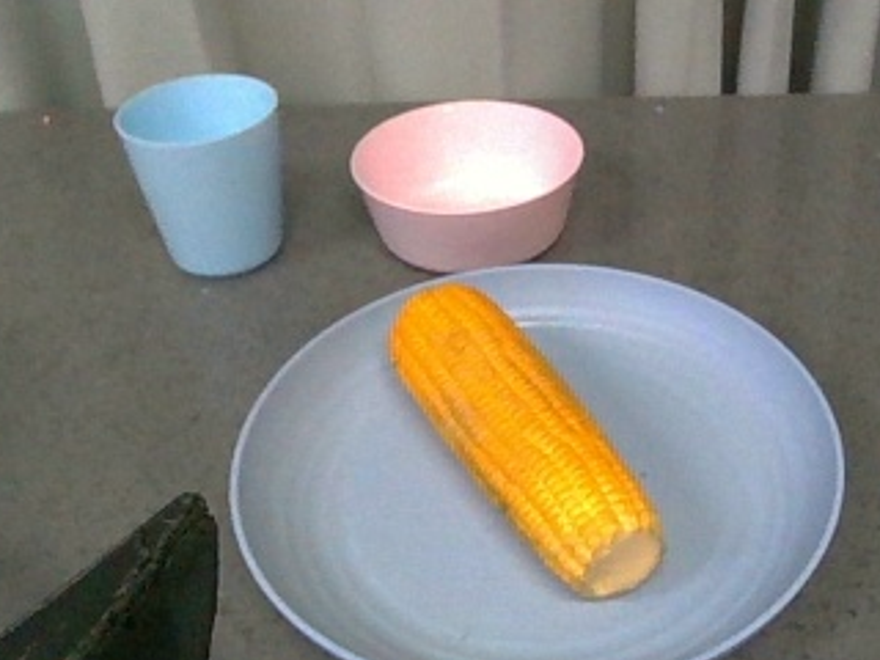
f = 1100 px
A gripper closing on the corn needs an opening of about 0.046 metres.
